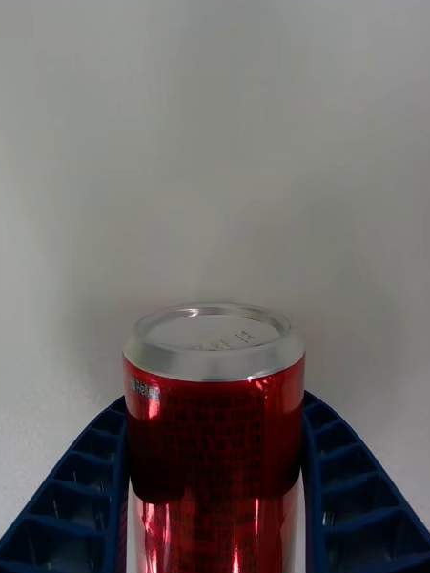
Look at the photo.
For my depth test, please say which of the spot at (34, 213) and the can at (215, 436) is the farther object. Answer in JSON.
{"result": "spot at (34, 213)"}
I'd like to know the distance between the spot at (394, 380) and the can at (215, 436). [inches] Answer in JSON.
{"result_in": 2.8}
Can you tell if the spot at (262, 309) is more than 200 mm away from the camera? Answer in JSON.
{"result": false}
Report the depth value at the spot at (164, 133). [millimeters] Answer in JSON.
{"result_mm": 126}
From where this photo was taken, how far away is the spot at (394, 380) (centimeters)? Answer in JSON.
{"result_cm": 13.1}
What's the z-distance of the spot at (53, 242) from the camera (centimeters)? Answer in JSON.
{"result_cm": 14.0}
